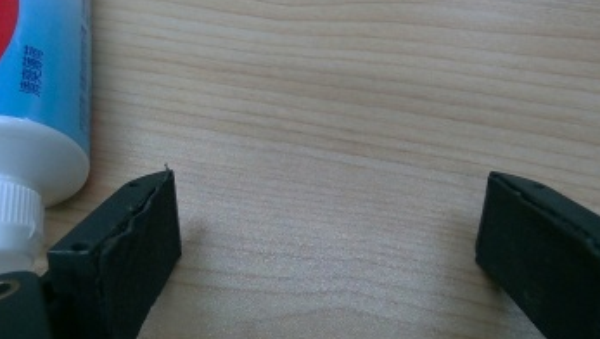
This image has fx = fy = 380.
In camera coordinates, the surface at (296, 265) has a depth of 10.2cm.
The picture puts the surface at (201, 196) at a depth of 11.0cm.
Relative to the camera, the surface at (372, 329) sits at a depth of 9.5cm.
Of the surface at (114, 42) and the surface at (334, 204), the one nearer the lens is the surface at (334, 204).
